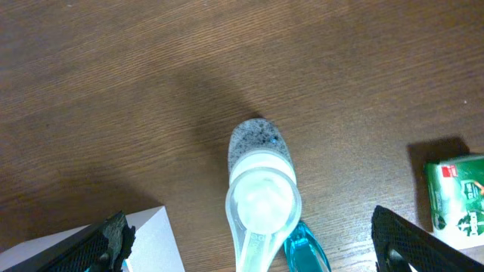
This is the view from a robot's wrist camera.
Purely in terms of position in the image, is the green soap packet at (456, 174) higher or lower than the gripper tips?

Higher

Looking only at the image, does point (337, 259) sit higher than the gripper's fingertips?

No

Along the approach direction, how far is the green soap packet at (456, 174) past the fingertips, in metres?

0.127m

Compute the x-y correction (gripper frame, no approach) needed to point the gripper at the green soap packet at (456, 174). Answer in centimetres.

Right 20.8cm, down 6.0cm

